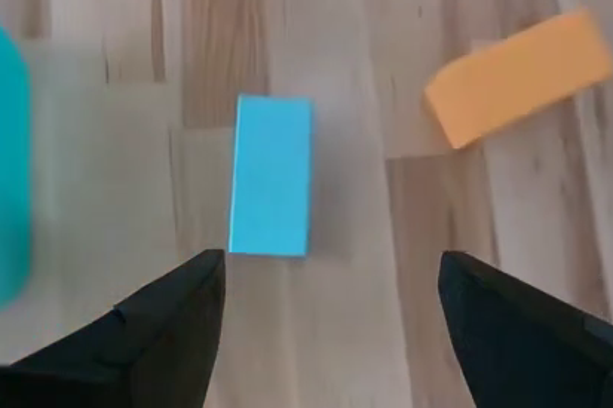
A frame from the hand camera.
1. aligned with the yellowish-orange block seen at x=533, y=68 within 4 cm? Reply YES or NO.
NO
2. Is the teal block seen at x=269, y=232 to the gripper's left or to its right?
left
3. How deep is the yellowish-orange block seen at x=533, y=68 relative to the fingertips, in the gripper's pointing direction in cm? Leave out the unit.
8.7
